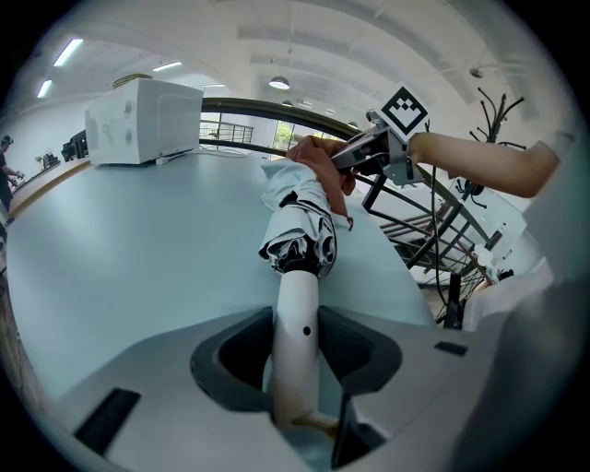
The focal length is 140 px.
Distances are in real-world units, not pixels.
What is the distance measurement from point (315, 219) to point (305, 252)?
0.098ft

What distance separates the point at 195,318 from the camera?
0.09 metres

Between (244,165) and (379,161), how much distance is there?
1.353ft

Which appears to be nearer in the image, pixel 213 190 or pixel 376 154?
pixel 376 154

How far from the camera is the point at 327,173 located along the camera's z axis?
0.20 meters

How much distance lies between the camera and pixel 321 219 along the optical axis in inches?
4.67

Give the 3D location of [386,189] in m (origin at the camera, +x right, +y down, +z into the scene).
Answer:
(0.610, -0.323, 0.798)

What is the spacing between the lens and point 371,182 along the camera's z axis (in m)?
0.77

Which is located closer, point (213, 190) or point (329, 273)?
point (329, 273)

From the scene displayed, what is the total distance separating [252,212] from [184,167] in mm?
313

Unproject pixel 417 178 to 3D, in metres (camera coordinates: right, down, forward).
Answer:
(0.219, -0.107, 0.190)

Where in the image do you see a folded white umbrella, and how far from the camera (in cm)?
(300, 227), 10.9 cm

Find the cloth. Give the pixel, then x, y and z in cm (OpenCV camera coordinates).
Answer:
[317,161], at (3.9, -12.9, 21.6)

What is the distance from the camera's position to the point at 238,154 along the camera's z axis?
562 mm

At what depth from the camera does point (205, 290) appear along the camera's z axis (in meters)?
0.11

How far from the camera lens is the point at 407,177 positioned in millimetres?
195

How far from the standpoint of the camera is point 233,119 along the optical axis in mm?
4083

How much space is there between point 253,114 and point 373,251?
0.79 metres

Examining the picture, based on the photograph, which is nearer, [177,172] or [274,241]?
[274,241]
